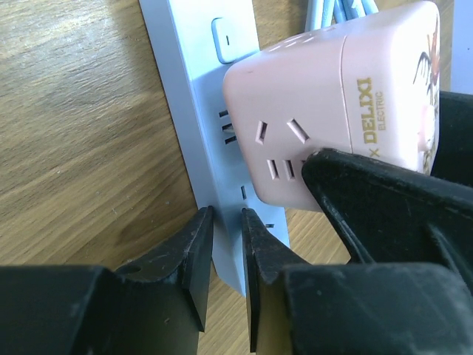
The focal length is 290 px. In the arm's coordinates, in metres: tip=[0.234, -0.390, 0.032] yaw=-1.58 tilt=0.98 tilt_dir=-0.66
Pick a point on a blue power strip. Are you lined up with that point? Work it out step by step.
Blue power strip: pixel (185, 111)
Going straight down, the gripper lands at: (227, 213)
Offset right in the picture: about -0.021 m
Offset up in the picture: about 0.051 m
Picture right, in the arm's axes = (cos(yaw), sin(yaw)) = (cos(-1.58), sin(-1.58)) = (-0.009, -1.000)
Picture up, in the arm's axes = (-sin(yaw), cos(yaw)) = (1.000, -0.009)
Move = offset right * picture right + offset up * picture up = -0.021 * (-0.009, -1.000) + 0.051 * (1.000, -0.009) = (0.051, 0.021) m
Goal = tip + move = (0.234, -0.390) + (0.051, 0.021) = (0.285, -0.369) m
Length of the move = sqrt(0.051^2 + 0.021^2) = 0.055 m
Lined up (within 0.02 m)? 0.055 >= 0.02, so no
